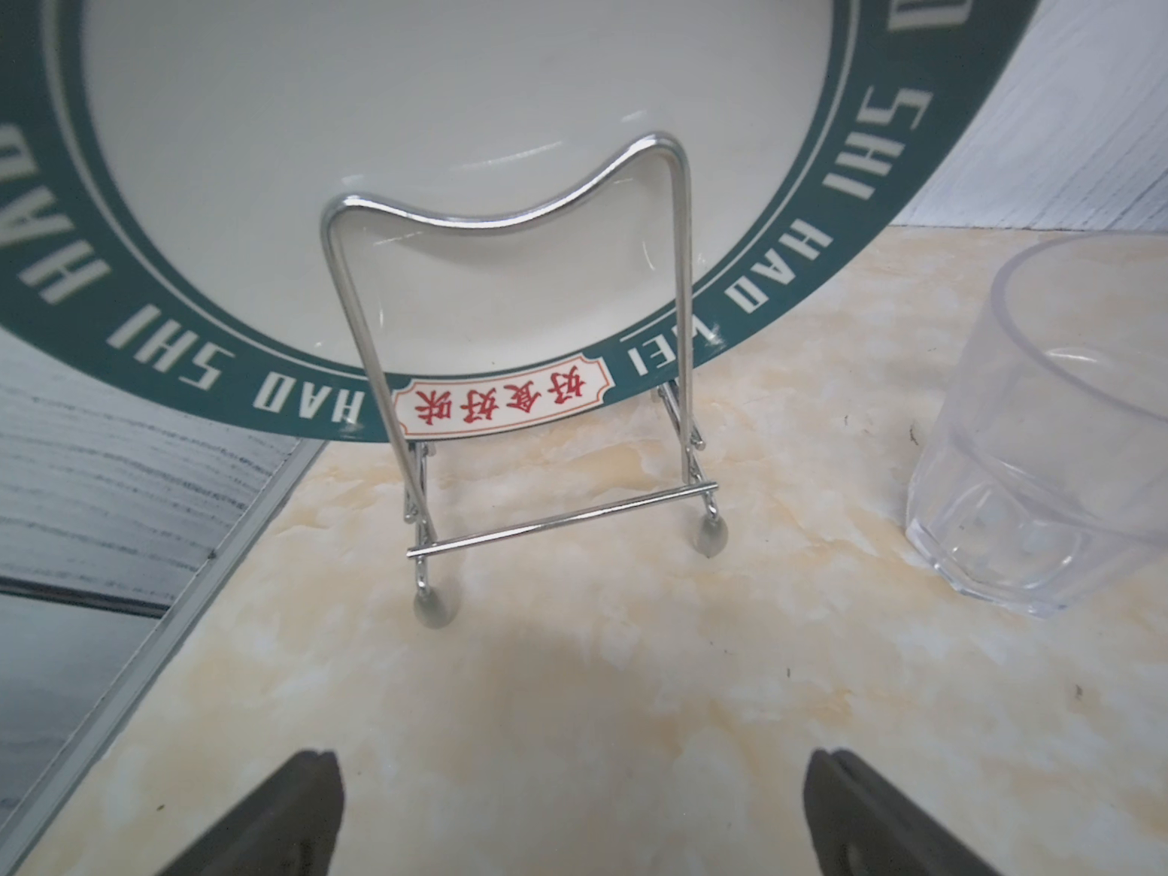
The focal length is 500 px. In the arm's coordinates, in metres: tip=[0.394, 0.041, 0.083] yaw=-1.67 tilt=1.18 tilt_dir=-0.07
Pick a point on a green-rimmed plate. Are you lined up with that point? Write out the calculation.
Green-rimmed plate: pixel (365, 117)
Where the gripper would land if it went straight down: (577, 824)
Offset right in the image ≈ -0.027 m
Offset up in the image ≈ 0.083 m
Image right, in the arm's axes = (cos(yaw), sin(yaw)) = (cos(-1.67), sin(-1.67)) = (-0.099, -0.995)
Image up, in the arm's axes = (-sin(yaw), cos(yaw)) = (0.995, -0.099)
Move = offset right × image right + offset up × image up = -0.027 × (-0.099, -0.995) + 0.083 × (0.995, -0.099) = (0.085, 0.019) m
New position = tip + move = (0.394, 0.041) + (0.085, 0.019) = (0.479, 0.060) m
Length of the move = √(0.085² + 0.019²) = 0.087 m
Lined up (within 0.02 m)? 0.087 ≥ 0.02, so no
